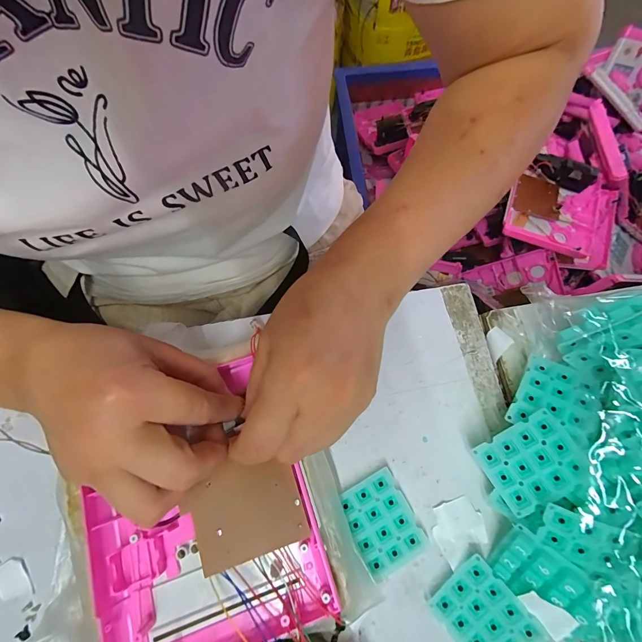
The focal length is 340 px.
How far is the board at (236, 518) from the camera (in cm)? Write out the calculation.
Endpoints: (180, 513), (293, 471)
True size ≈ 7.6 cm
Size in the image = √((293 - 180)² + (513 - 471)²) = 121 px
Depth = focal length × true size / size in the image = 340 × 7.6 / 121 = 21.4 cm
